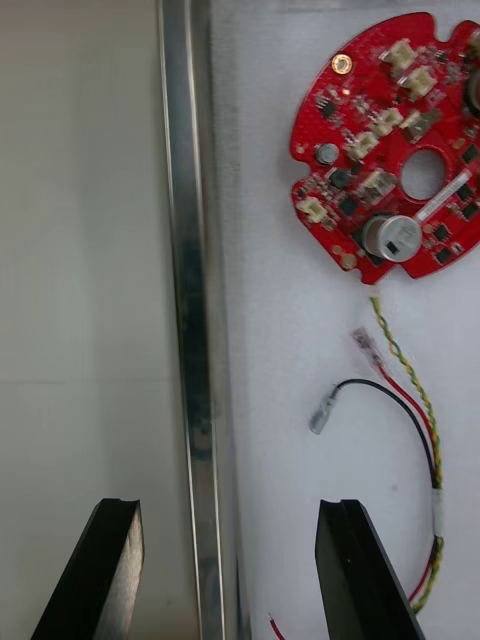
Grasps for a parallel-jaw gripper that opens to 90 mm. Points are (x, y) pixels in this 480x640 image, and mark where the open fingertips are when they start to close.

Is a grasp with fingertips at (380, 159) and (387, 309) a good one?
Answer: Yes

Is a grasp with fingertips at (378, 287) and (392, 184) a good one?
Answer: Yes

